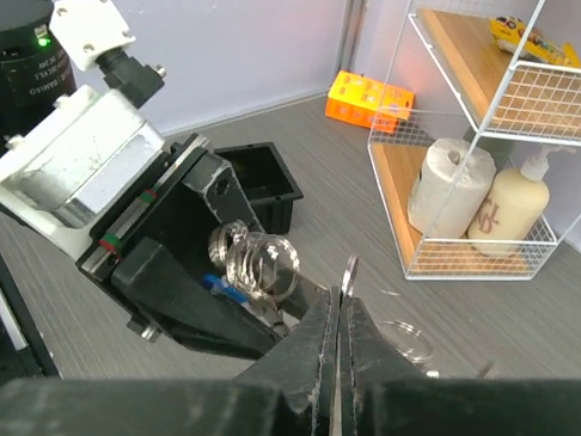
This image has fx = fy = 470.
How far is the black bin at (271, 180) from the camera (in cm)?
66.8
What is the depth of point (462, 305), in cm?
63.2
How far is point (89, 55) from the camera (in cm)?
15.5
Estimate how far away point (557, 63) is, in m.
0.581
